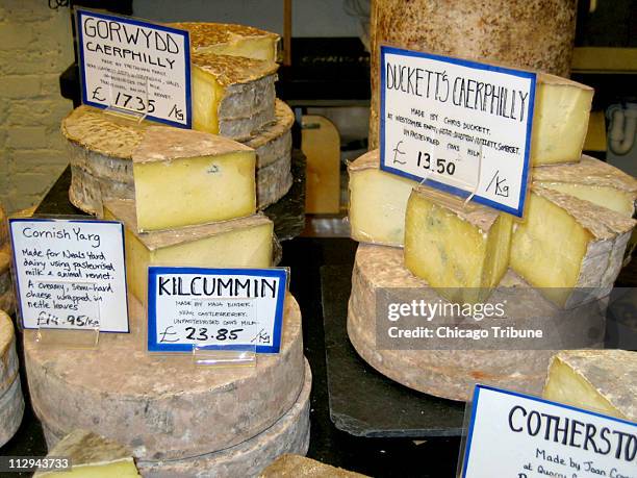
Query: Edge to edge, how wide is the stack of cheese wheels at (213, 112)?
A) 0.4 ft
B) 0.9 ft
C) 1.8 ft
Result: B) 0.9 ft
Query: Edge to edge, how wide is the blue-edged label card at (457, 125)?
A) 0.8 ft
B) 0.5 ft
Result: B) 0.5 ft
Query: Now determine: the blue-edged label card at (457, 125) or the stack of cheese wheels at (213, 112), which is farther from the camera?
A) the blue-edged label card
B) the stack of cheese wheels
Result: B) the stack of cheese wheels
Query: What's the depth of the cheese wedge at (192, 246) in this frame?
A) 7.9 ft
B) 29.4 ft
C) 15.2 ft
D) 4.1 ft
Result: D) 4.1 ft
